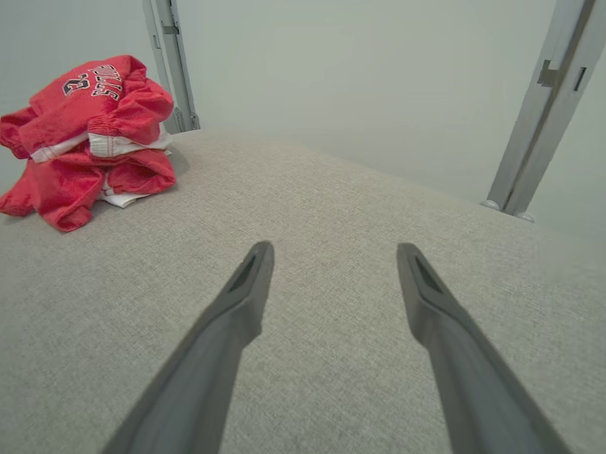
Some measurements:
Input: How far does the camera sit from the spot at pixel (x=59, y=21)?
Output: About 766 millimeters.
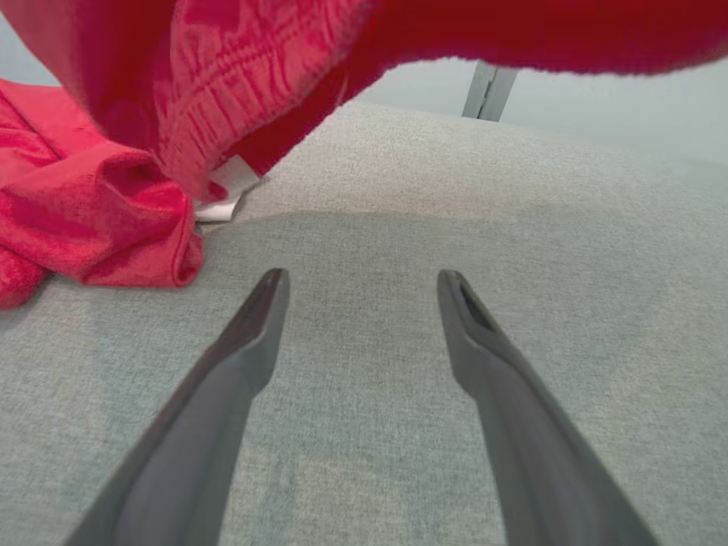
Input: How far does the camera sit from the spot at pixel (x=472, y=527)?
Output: About 142 millimeters.
